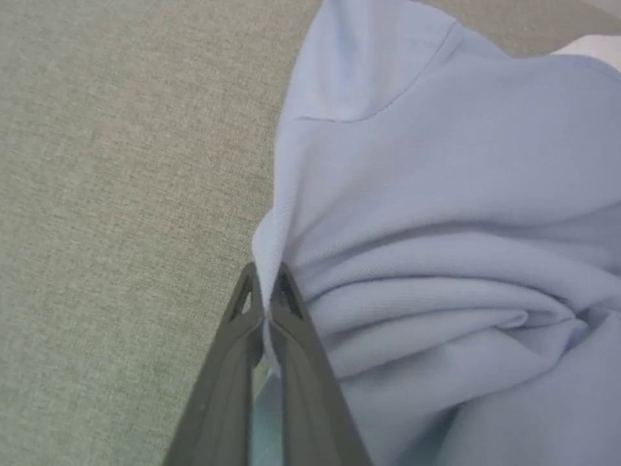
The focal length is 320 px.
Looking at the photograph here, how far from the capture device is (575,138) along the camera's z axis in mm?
152

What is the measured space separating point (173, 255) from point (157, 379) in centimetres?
5.1

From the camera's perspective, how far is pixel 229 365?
0.07 meters

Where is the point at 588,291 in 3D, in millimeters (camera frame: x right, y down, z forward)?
(104, 22, 124)

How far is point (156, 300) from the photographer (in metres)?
0.13

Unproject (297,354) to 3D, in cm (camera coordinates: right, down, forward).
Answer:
(-0.3, 2.7, 6.9)

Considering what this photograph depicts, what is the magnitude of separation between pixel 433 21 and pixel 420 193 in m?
0.10

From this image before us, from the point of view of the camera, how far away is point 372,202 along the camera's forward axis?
0.423 ft

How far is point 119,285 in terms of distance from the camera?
12.5 cm

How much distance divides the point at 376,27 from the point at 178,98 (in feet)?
0.33

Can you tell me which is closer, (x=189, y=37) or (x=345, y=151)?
(x=345, y=151)

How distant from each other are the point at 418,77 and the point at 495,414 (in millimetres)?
142

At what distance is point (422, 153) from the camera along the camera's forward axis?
142 mm

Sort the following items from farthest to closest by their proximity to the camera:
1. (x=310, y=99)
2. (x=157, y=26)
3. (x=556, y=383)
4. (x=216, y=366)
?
(x=157, y=26) → (x=310, y=99) → (x=556, y=383) → (x=216, y=366)

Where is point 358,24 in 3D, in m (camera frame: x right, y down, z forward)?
(0.023, -0.098, 0.155)

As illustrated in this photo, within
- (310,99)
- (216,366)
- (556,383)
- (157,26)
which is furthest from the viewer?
(157,26)

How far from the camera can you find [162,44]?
16.6 centimetres

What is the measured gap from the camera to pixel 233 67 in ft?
0.55

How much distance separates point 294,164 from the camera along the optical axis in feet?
0.40

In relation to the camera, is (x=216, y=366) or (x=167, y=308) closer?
(x=216, y=366)

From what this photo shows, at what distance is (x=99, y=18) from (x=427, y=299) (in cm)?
21.8

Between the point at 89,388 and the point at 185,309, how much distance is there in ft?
0.16

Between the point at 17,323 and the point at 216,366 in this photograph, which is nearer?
the point at 216,366
